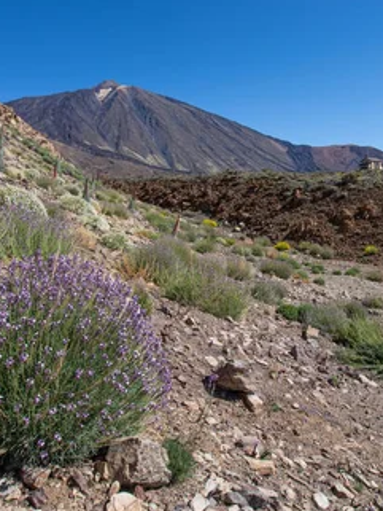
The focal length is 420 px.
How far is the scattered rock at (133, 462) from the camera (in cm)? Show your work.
Edge pixels: (104, 462), (169, 462)
True size ≈ 35.1 cm
Apparent size = 169 - 104 = 65 px
Depth = focal length * true size / apparent size = 420 * 35.1 / 65 = 226.8 cm
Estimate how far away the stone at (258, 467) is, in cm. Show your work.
Edge pixels: (246, 462), (275, 465)
True size ≈ 19.8 cm
Apparent size = sqrt((275 - 246)^2 + (465 - 462)^2) = 29 px
Depth = focal length * true size / apparent size = 420 * 19.8 / 29 = 286.8 cm
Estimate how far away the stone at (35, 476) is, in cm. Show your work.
Edge pixels: (19, 473), (51, 473)
True size ≈ 15.6 cm
Apparent size = 51 - 19 = 32 px
Depth = focal length * true size / apparent size = 420 * 15.6 / 32 = 204.8 cm
